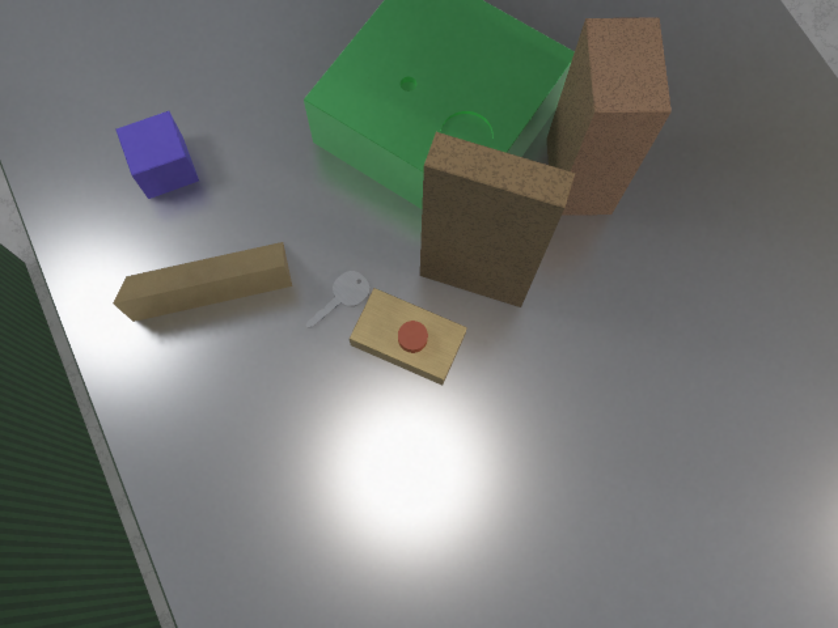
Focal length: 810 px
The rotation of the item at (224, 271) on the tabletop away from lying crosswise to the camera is 14°.
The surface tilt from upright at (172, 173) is 0°.
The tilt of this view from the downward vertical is 17°.
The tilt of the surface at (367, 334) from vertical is 90°.
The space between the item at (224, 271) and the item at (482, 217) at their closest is 4 inches.
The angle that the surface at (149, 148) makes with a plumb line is 90°.
